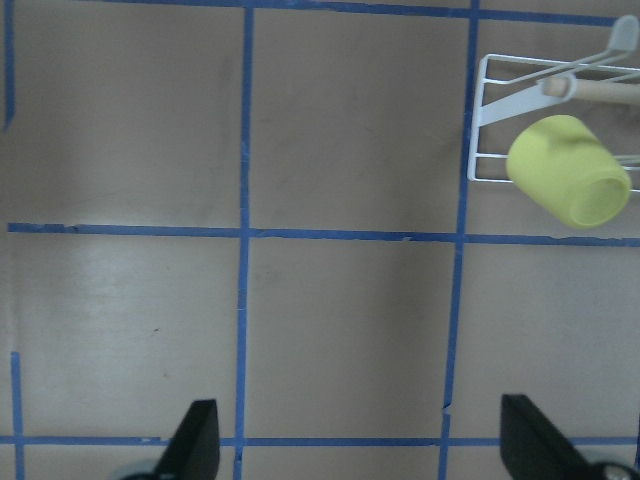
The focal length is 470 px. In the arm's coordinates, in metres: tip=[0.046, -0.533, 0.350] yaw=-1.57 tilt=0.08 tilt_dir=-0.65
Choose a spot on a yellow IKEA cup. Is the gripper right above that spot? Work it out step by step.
Yellow IKEA cup: at (558, 164)
Where the gripper would land: (318, 278)
Gap right in the image: about 0.188 m
Gap up in the image: about 0.104 m
Image right, in the arm's axes = (cos(yaw), sin(yaw)) = (cos(-1.57), sin(-1.57)) = (0.001, -1.000)
Image up, in the arm's axes = (-sin(yaw), cos(yaw)) = (1.000, 0.001)
Move = gap right * image right + gap up * image up = 0.188 * (0.001, -1.000) + 0.104 * (1.000, 0.001) = (0.104, -0.188) m
Target = tip + move = (0.046, -0.533) + (0.104, -0.188) = (0.150, -0.721) m
Length of the move = sqrt(0.104^2 + (-0.188)^2) = 0.215 m
Lined up (within 0.02 m)? 0.215 >= 0.02, so no
